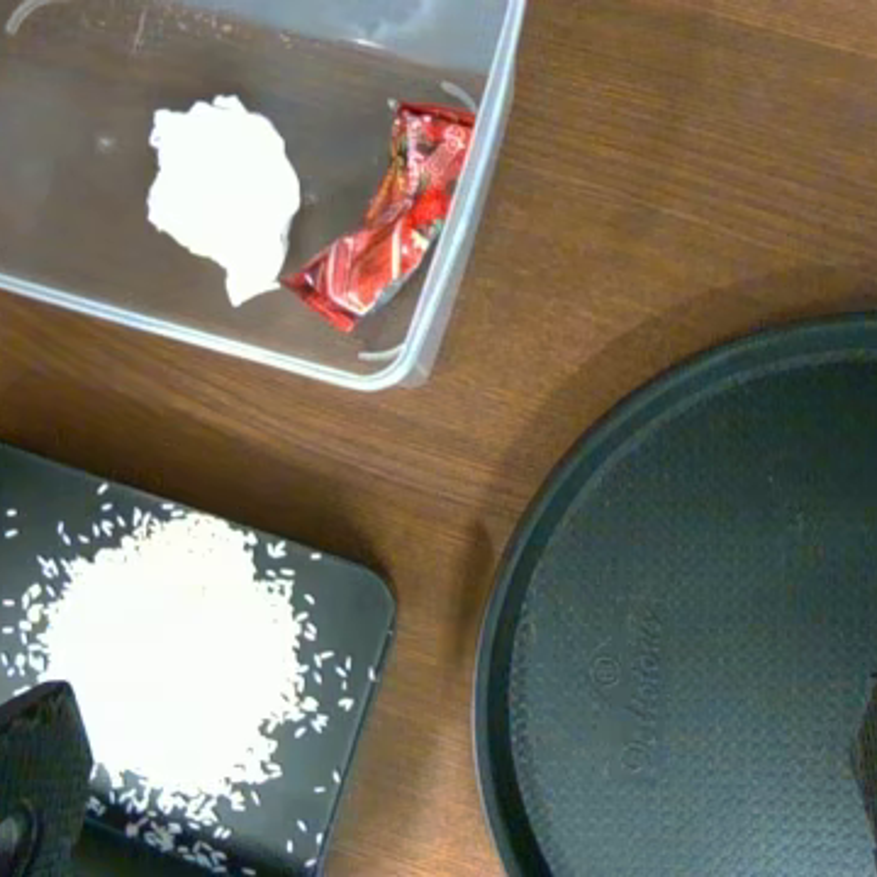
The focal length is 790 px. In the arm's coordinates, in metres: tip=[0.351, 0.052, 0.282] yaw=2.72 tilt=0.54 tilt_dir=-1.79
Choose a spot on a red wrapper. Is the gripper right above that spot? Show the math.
Red wrapper: at (347, 281)
Where the gripper would land: (546, 557)
Gap right in the picture ≈ -0.094 m
Gap up in the picture ≈ 0.130 m
Picture right, in the arm's axes = (cos(yaw), sin(yaw)) = (cos(2.72), sin(2.72)) = (-0.912, 0.409)
Picture up, in the arm's axes = (-sin(yaw), cos(yaw)) = (-0.409, -0.912)
Move = gap right × picture right + gap up × picture up = -0.094 × (-0.912, 0.409) + 0.130 × (-0.409, -0.912) = (0.033, -0.157) m
Goal = tip + move = (0.351, 0.052) + (0.033, -0.157) = (0.384, -0.105) m
Distance to move = √(0.033² + (-0.157)²) = 0.160 m
Lined up (within 0.02 m)? 0.160 ≥ 0.02, so no
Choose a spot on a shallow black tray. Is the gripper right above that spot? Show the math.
Shallow black tray: at (846, 507)
Where the gripper would land: (546, 557)
Gap right in the picture ≈ 0.140 m
Gap up in the picture ≈ 0.025 m
Picture right, in the arm's axes = (cos(yaw), sin(yaw)) = (cos(2.72), sin(2.72)) = (-0.912, 0.409)
Picture up, in the arm's axes = (-sin(yaw), cos(yaw)) = (-0.409, -0.912)
Move = gap right × picture right + gap up × picture up = 0.140 × (-0.912, 0.409) + 0.025 × (-0.409, -0.912) = (-0.138, 0.034) m
Goal = tip + move = (0.351, 0.052) + (-0.138, 0.034) = (0.213, 0.086) m
Distance to move = √((-0.138)² + 0.034²) = 0.142 m
Lined up (within 0.02 m)? 0.142 ≥ 0.02, so no
